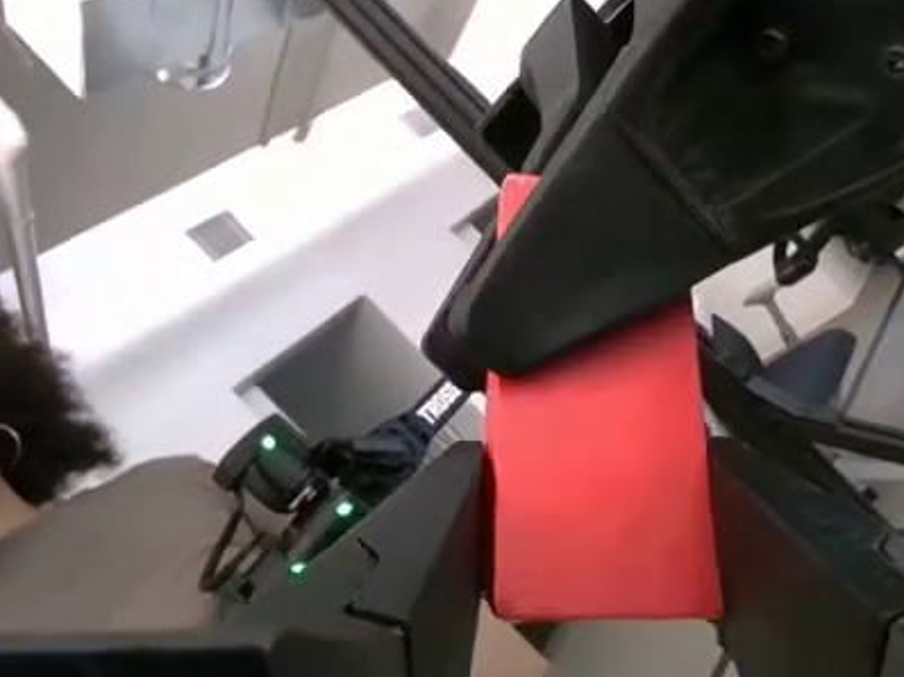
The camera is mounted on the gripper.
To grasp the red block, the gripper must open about 1 inch.
